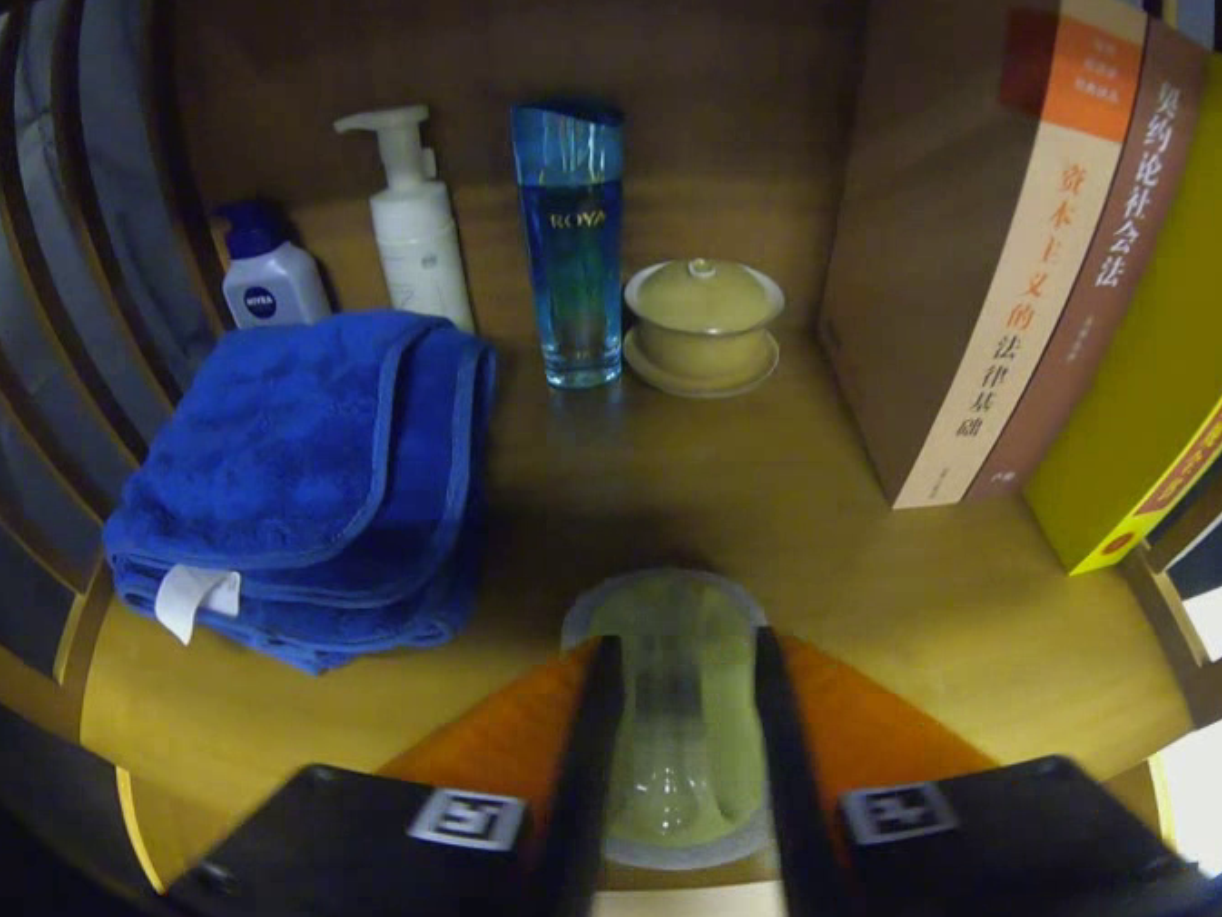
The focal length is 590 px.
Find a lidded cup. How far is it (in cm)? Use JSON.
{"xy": [701, 325], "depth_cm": 29.6}
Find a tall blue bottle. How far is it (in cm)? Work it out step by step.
Location: (569, 244)
Opposite edges: (526, 247), (621, 246)
Size in pixels = sqrt((621 - 526)^2 + (247 - 246)^2) = 95 px
Physical size ≈ 4.8 cm
Depth = focal length * physical size / size in pixels = 590 * 4.8 / 95 = 29.8 cm
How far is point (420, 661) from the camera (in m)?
0.20
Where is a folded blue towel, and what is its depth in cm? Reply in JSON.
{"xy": [309, 480], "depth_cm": 19.1}
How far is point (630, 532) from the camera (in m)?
0.27
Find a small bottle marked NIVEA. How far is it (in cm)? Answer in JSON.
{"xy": [271, 275], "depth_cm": 28.2}
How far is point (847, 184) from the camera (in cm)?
31.8
